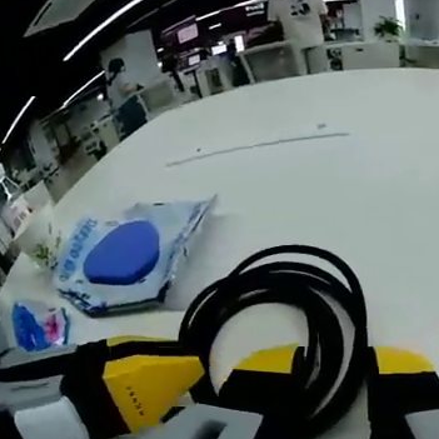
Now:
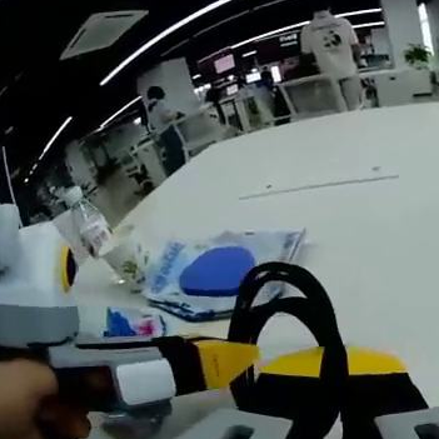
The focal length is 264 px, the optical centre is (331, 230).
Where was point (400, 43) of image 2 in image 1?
[372, 17]
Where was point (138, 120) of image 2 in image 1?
[100, 96]
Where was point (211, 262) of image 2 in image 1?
[117, 241]
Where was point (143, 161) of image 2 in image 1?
[101, 138]
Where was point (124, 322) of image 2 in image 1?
[30, 317]
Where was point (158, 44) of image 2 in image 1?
[123, 16]
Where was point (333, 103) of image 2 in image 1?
[294, 70]
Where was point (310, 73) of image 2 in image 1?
[273, 40]
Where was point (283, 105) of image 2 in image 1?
[243, 75]
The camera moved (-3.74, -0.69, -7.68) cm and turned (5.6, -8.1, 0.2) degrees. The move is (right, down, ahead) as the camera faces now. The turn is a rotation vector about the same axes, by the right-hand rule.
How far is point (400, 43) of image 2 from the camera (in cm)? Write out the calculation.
In image 1: (372, 17)
Lens distortion: too large to triangulate
Estimated depth ≈ 430.7 cm
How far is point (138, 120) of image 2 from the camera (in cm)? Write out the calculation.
In image 1: (100, 96)
Lens distortion: too large to triangulate
Estimated depth ≈ 440.0 cm
